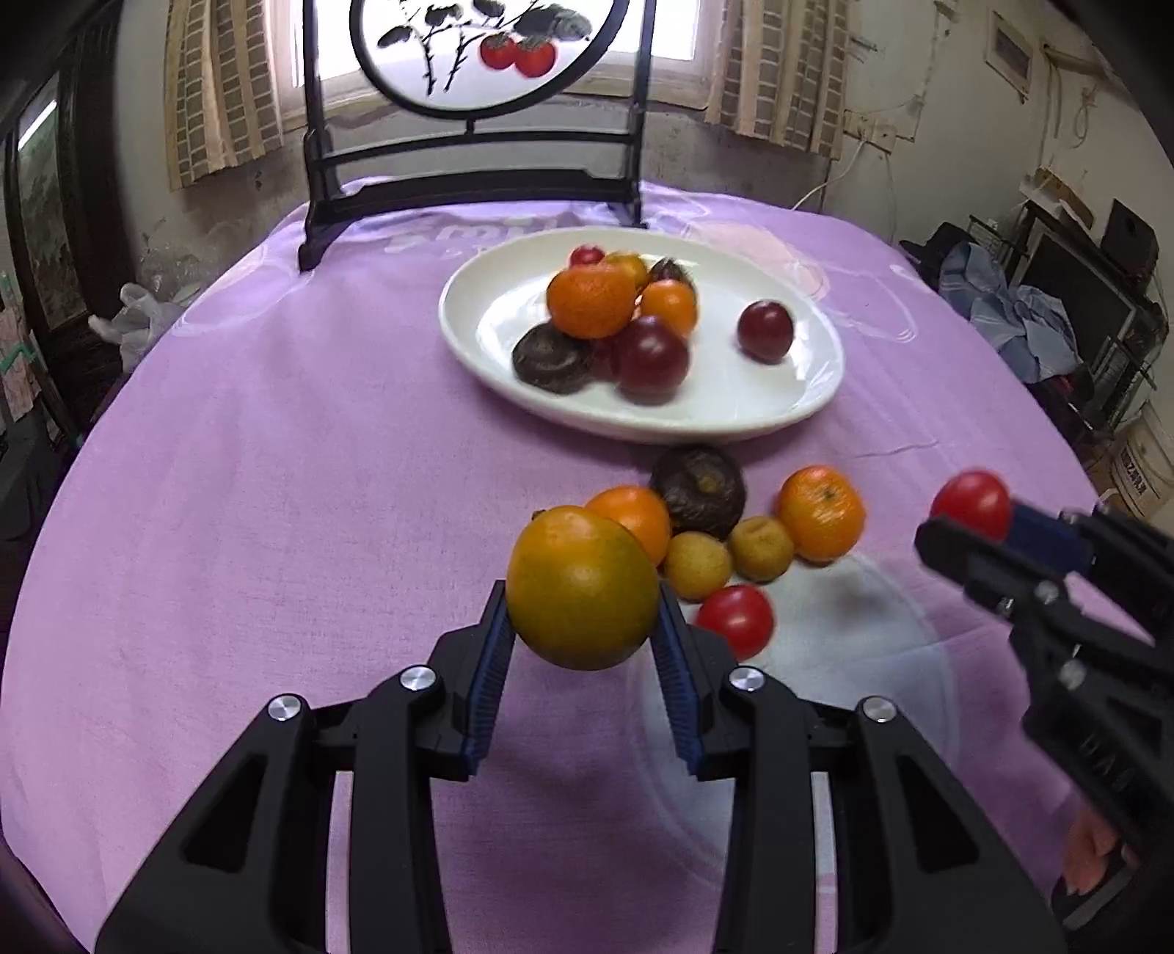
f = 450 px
Question: What is the direct line distance between the dark wrinkled fruit at (x=700, y=489) and the black-framed decorative screen at (x=477, y=108), in centimeters?
Answer: Around 42.6 centimetres.

Question: is the greenish-orange citrus fruit at (x=582, y=591) thinner than 2 centimetres across
(yes/no)
Answer: no

Question: How far back from the lens is the greenish-orange citrus fruit at (x=582, y=591), in centimeters?
Answer: It's roughly 9.4 centimetres from the lens.

Question: Which of the dark wrinkled fruit at (x=700, y=489) and the black-framed decorative screen is at the front, depth-wise?
Answer: The dark wrinkled fruit sits closer.

